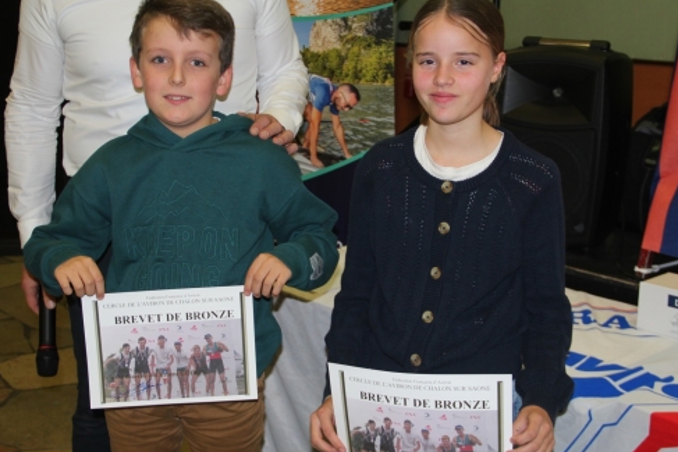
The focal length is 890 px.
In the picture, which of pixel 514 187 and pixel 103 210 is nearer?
pixel 514 187

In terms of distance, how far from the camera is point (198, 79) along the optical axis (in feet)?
4.80

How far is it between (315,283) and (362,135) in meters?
1.27

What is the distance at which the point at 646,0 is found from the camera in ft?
13.9

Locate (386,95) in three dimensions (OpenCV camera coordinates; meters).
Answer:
(0.14, -0.40, 2.71)

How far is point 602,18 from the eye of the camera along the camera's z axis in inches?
175

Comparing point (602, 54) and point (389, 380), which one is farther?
point (602, 54)

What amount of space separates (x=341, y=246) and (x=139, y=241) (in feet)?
3.24

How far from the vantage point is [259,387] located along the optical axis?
157 centimetres

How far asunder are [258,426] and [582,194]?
1.44m

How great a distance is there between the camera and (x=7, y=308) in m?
4.06

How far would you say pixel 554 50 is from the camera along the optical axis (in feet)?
8.72

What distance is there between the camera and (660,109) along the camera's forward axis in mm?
2895

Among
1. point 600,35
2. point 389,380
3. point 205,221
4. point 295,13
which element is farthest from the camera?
point 600,35

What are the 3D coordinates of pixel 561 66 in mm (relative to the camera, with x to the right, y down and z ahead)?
(655, -471, 2629)

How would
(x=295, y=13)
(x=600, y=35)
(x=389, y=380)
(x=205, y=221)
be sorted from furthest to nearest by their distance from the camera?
(x=600, y=35)
(x=295, y=13)
(x=205, y=221)
(x=389, y=380)

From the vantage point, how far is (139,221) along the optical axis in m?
1.48

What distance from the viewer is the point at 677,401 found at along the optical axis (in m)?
1.52

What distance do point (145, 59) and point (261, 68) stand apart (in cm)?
34

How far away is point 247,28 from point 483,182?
623 millimetres

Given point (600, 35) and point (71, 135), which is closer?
point (71, 135)

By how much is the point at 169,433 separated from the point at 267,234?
1.32 feet

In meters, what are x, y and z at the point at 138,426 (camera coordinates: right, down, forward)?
(-0.35, 0.35, 1.55)
